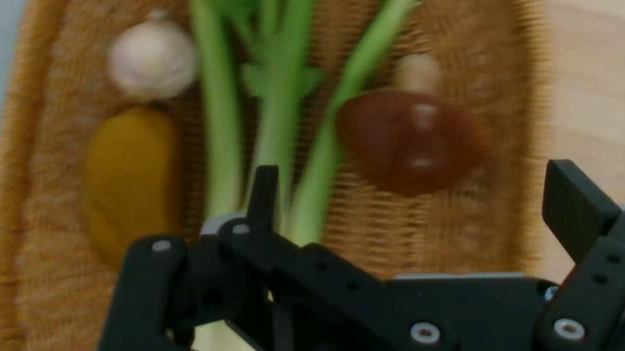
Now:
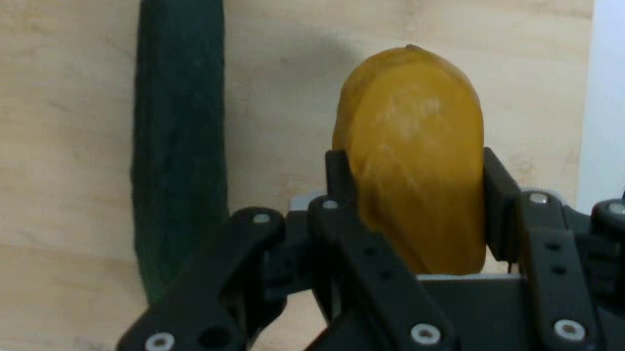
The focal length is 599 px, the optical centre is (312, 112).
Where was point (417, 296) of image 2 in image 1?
on the gripper
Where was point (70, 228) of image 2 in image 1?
out of view
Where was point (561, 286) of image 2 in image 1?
on the gripper
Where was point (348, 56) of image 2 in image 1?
out of view
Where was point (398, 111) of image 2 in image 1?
out of view
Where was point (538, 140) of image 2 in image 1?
out of view
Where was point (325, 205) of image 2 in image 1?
on the gripper
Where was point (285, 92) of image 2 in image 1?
out of view
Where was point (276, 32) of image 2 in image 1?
out of view
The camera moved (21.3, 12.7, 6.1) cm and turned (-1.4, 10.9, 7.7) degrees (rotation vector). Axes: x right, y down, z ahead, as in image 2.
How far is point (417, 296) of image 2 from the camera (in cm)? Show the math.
Match in image 1: it moves with the camera, so can't triangulate
Depth ≈ 10.3 cm
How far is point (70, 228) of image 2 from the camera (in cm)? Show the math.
Match in image 1: out of view, so can't triangulate
Depth ≈ 28.1 cm
